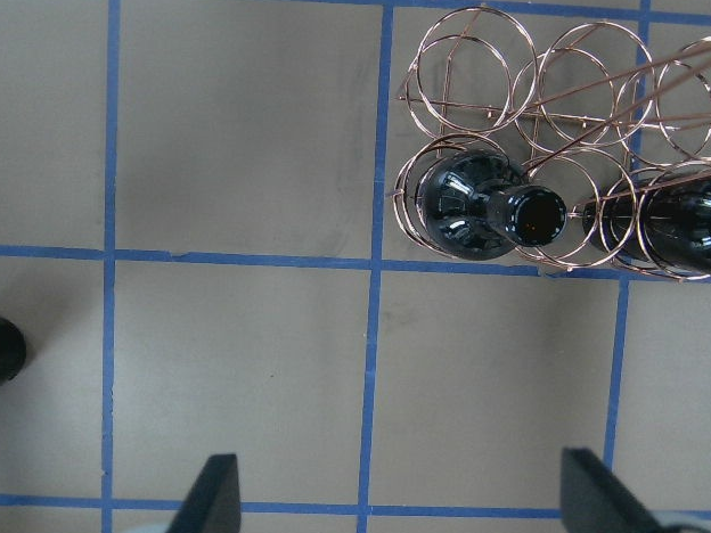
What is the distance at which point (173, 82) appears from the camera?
0.474 meters

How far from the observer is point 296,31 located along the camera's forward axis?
47.3 centimetres

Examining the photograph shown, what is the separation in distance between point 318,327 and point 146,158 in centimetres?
21.9

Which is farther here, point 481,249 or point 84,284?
point 84,284

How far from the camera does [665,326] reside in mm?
505

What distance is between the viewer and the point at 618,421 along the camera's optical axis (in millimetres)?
512

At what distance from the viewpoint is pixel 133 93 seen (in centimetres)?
47.4

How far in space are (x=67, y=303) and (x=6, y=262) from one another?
6.6 cm

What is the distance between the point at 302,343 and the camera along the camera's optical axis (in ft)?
1.629

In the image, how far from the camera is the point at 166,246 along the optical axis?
19.12 inches

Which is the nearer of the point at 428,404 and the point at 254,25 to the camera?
the point at 254,25

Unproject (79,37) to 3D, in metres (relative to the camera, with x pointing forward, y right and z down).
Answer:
(0.469, -0.245, -0.204)

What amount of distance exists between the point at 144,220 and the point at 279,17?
0.718ft

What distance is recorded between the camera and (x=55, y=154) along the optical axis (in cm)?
47.7

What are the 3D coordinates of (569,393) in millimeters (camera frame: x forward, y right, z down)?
(508, 205, 122)

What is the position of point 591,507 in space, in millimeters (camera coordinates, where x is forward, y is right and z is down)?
(124, 56, 57)

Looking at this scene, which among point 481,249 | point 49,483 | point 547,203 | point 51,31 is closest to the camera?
point 547,203

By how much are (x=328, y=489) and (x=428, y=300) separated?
206 millimetres

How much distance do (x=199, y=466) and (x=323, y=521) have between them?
0.424 ft

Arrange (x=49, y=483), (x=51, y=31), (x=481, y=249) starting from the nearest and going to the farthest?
(x=481, y=249) < (x=51, y=31) < (x=49, y=483)

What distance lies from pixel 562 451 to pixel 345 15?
45.6cm

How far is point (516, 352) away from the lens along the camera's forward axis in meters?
0.503
